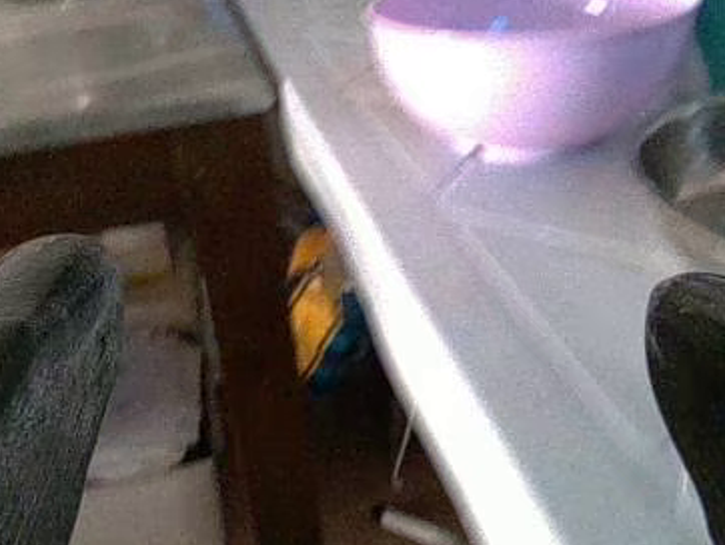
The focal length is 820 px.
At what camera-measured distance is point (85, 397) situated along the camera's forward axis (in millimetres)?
88

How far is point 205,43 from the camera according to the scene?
59.0 centimetres

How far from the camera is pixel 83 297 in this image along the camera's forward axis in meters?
0.086

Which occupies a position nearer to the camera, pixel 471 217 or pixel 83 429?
pixel 83 429

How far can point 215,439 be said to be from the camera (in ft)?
3.336

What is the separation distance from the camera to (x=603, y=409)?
214 mm

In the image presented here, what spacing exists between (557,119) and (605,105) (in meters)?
0.019

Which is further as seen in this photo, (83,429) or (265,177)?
(265,177)

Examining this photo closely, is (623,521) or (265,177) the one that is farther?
(265,177)

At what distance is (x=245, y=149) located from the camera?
0.529 m

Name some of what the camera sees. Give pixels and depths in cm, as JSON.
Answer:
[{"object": "bowl", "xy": [537, 53], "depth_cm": 30.4}]

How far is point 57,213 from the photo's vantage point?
0.528m

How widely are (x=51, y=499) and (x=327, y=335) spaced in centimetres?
86.7

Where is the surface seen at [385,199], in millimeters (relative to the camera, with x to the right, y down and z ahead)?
(9, -31, 341)

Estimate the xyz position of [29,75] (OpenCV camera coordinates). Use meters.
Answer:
(-0.233, -0.138, 0.556)

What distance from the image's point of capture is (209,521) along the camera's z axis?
1031 millimetres

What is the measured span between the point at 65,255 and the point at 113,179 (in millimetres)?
455

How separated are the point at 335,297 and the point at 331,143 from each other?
51.2 centimetres
